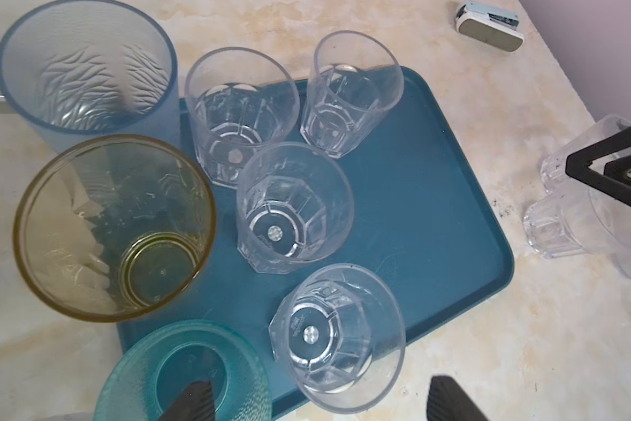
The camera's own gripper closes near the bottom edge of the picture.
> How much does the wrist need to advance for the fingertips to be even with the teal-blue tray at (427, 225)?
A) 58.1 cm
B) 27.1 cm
B
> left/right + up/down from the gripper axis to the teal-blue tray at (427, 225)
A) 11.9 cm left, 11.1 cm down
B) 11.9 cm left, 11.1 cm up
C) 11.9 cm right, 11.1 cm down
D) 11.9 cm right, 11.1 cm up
C
